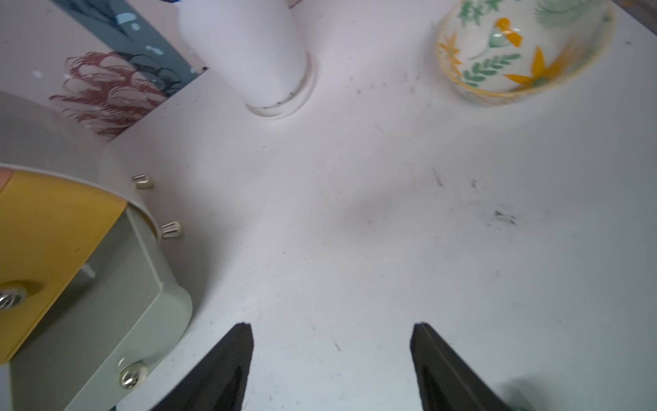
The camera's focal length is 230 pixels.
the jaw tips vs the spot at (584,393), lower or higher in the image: higher
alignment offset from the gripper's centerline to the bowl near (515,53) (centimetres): right 18.9, up 11.0
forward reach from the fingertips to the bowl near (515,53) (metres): 0.215
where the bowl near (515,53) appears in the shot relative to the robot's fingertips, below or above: above
